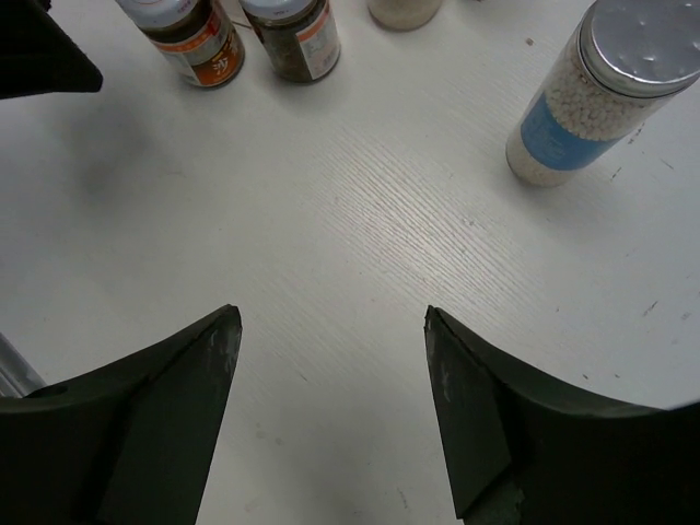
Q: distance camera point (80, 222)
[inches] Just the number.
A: 14.8
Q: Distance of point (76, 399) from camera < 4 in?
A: yes
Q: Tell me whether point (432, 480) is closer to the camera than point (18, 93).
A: no
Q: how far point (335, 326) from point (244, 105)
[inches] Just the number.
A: 8.1
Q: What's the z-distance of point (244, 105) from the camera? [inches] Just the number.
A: 14.5
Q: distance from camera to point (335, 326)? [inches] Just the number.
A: 13.3
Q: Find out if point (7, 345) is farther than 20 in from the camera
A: no
